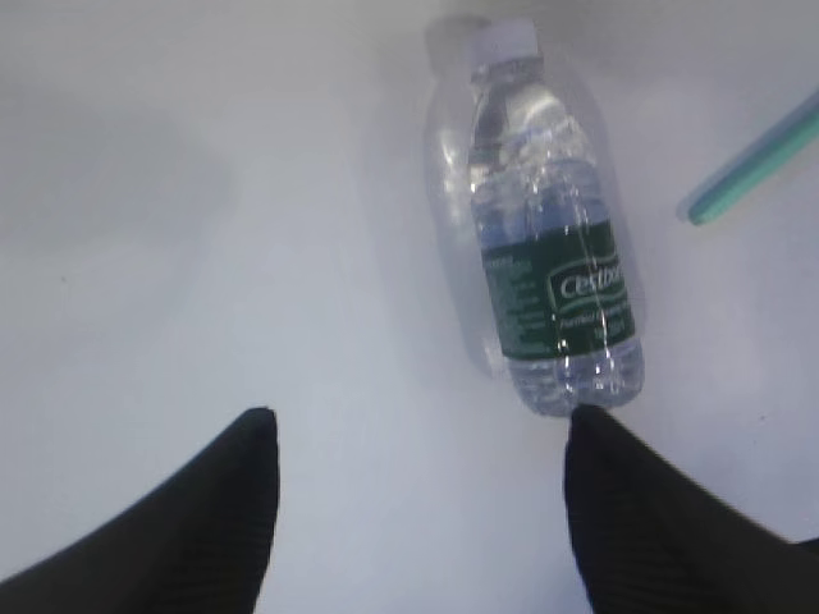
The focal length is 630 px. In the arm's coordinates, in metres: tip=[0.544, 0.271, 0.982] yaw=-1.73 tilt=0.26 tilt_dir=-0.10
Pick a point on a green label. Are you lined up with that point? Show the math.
Green label: pixel (558, 293)
Going straight down, the gripper lands at: (422, 304)
Error right in the image ≈ 0.057 m
Error up in the image ≈ 0.013 m
Image right, in the arm's axes = (cos(yaw), sin(yaw)) = (cos(-1.73), sin(-1.73)) = (-0.159, -0.987)
Image up, in the arm's axes = (-sin(yaw), cos(yaw)) = (0.987, -0.159)
Move = error right * image right + error up * image up = 0.057 * (-0.159, -0.987) + 0.013 * (0.987, -0.159) = (0.004, -0.058) m
Target = tip + move = (0.544, 0.271) + (0.004, -0.058) = (0.548, 0.213) m
Length of the move = sqrt(0.004^2 + (-0.058)^2) = 0.058 m
Lined up (within 0.02 m)? 0.058 >= 0.02, so no
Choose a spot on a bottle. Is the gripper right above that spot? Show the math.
Bottle: pixel (564, 320)
Going straight down, the gripper lands at: (422, 304)
Error right in the image ≈ 0.059 m
Error up in the image ≈ 0.002 m
Image right, in the arm's axes = (cos(yaw), sin(yaw)) = (cos(-1.73), sin(-1.73)) = (-0.159, -0.987)
Image up, in the arm's axes = (-sin(yaw), cos(yaw)) = (0.987, -0.159)
Move = error right * image right + error up * image up = 0.059 * (-0.159, -0.987) + 0.002 * (0.987, -0.159) = (-0.007, -0.059) m
Target = tip + move = (0.544, 0.271) + (-0.007, -0.059) = (0.537, 0.212) m
Length of the move = sqrt((-0.007)^2 + (-0.059)^2) = 0.059 m
Lined up (within 0.02 m)? 0.059 >= 0.02, so no
